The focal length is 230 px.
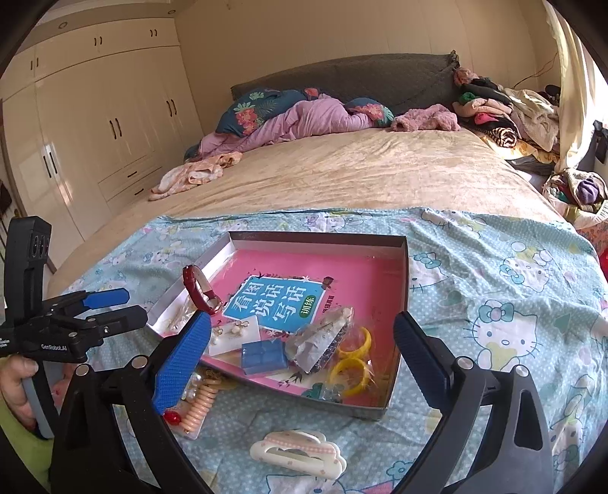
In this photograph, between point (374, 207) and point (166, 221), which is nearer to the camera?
point (374, 207)

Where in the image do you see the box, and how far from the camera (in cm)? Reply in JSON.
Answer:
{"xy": [404, 266], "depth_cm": 26.0}

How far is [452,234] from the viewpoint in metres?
0.32

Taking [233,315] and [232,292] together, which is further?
[232,292]

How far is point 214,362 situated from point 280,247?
8.24 inches

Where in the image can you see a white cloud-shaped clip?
(298,452)

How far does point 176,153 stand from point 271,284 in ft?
8.90

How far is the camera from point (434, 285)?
25.3cm

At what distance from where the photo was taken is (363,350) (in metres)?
0.19

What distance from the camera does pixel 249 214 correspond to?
528 mm

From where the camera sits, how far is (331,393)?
0.18m

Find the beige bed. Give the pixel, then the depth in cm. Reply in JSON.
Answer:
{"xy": [342, 167], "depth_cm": 69.7}

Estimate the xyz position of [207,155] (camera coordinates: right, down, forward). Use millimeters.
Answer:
(-623, -622, 1367)

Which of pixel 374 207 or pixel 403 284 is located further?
pixel 374 207

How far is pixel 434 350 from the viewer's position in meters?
0.07

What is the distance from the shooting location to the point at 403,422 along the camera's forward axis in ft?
0.46

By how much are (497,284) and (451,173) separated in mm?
452

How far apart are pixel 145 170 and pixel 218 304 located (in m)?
2.44

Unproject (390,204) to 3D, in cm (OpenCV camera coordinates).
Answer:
(18.3, -9.3, 45.1)

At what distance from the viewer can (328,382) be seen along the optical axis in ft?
0.61
